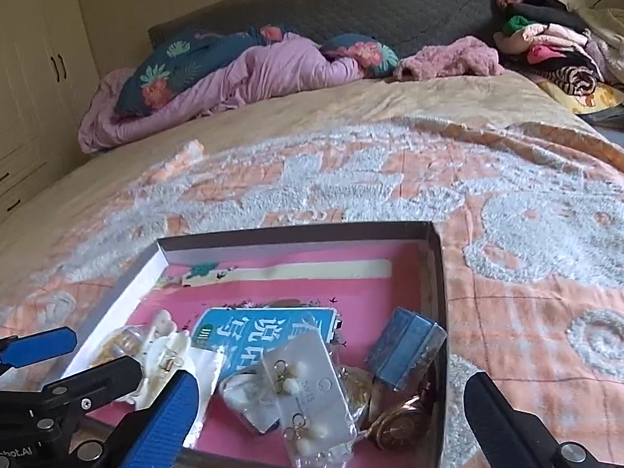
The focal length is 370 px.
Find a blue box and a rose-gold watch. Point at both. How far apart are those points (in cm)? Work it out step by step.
Blue box: pixel (404, 346), depth ≈ 19.5 cm
Rose-gold watch: pixel (398, 429), depth ≈ 18.4 cm
Difference across the image ≈ 4.5 cm
Depth difference = 19.5 - 18.4 = 1.1 cm
Straight-line distance = √(difference across the image² + depth difference²) = √(4.5² + 1.1²) = 4.6 cm
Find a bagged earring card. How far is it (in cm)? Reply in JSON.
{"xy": [309, 398], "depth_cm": 18.1}
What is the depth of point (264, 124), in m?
0.95
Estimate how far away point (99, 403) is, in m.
0.13
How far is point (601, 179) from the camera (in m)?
0.39
